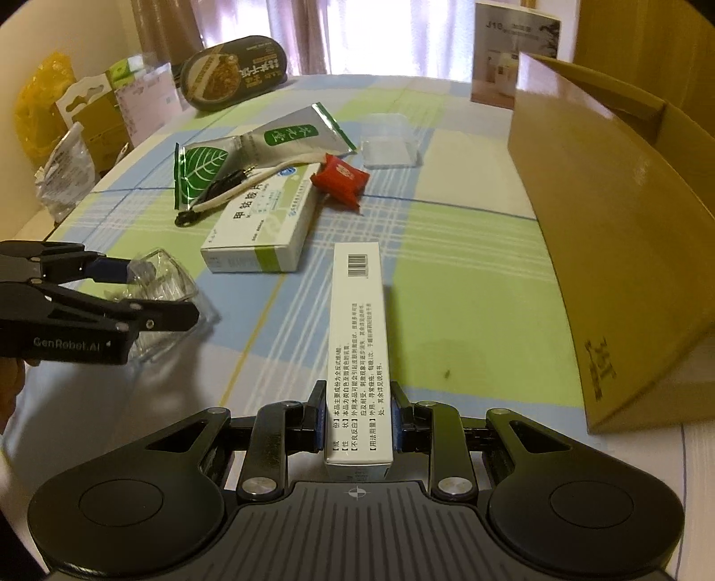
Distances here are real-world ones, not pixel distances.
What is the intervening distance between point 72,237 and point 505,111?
2.100ft

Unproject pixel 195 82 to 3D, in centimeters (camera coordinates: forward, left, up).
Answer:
(42.8, 27.6, 39.2)

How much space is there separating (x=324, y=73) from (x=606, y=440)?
150.4cm

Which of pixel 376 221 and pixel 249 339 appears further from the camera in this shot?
pixel 376 221

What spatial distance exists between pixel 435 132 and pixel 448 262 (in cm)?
22.7

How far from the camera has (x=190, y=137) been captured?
42.6cm

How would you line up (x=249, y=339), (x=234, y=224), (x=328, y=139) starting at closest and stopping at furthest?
(x=249, y=339) < (x=234, y=224) < (x=328, y=139)

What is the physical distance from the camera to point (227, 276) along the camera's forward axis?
0.236 metres

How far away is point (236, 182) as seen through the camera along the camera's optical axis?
0.910ft

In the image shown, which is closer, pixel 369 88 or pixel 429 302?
pixel 429 302

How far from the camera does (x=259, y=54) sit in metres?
0.464

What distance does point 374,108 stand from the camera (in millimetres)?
422

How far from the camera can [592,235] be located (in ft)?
0.509

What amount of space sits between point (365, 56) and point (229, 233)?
4.371ft

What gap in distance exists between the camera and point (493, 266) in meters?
0.224

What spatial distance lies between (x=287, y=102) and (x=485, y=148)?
33.3 centimetres

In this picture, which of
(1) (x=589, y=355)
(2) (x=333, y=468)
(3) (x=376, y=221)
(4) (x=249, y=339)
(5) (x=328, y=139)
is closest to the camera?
(2) (x=333, y=468)

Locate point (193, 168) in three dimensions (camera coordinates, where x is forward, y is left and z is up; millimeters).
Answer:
(288, 163, 142)

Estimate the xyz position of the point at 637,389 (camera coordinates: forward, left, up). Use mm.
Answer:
(105, -123, -35)

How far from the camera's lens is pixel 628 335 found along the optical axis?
0.118 m

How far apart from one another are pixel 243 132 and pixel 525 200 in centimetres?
37.6

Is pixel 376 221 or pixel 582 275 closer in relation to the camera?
pixel 582 275

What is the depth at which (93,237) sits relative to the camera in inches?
11.70
